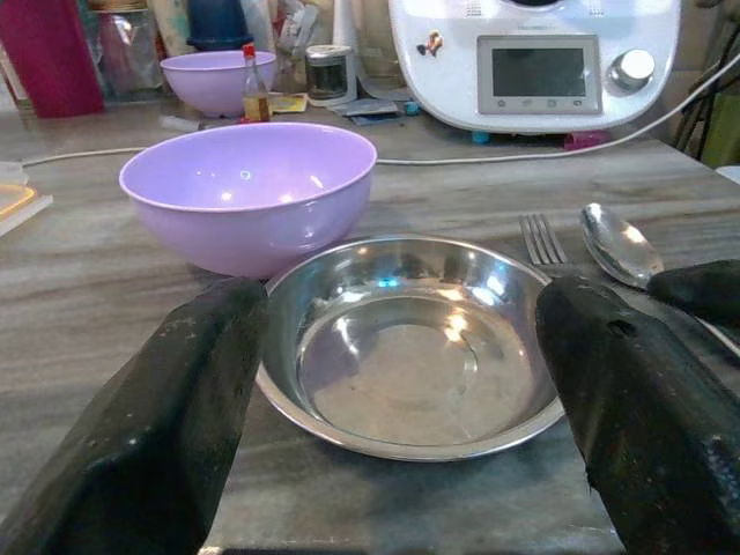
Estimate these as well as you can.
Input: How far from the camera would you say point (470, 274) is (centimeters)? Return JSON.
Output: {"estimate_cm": 24.3}
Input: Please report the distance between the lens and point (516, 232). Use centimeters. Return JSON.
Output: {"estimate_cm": 32.3}
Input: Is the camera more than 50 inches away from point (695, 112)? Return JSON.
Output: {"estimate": false}
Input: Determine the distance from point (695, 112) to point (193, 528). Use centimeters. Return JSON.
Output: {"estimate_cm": 85.1}
